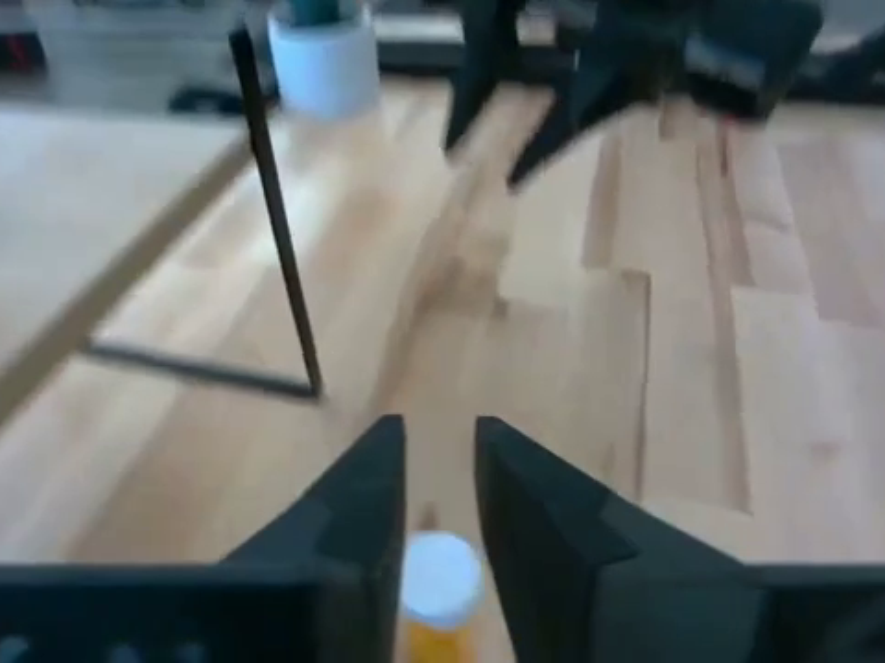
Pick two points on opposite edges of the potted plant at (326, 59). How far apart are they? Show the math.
True size ≈ 9.5 cm
Opposite edges: (273, 59), (377, 59)
Size in pixels = 377 - 273 = 104 px
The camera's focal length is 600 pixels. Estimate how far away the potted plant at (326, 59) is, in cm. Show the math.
Distance = focal length · true size / size in pixels = 600 · 9.5 / 104 = 54.8 cm
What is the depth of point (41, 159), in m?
0.204
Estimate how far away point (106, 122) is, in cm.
22.2
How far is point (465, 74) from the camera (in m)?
0.266
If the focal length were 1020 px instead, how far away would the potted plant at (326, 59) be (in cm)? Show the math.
Distance = focal length · true size / size in pixels = 1020 · 9.5 / 104 = 93.2 cm
